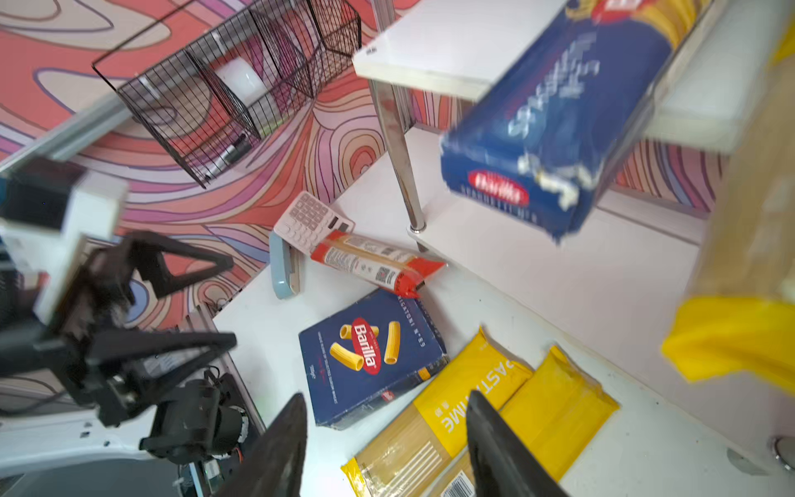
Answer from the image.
In the frame, is the red-ended packet at (396, 268) right or left of the jaws? -> Right
When the spaghetti box at (374, 349) is moved to the red-ended packet at (396, 268), is the motion up or down in the image? -> Up
Quick check: if the gripper pushes 14 cm straight ahead, do the fingertips stop short of the red-ended packet at (396, 268)? Reply YES or NO. -> YES
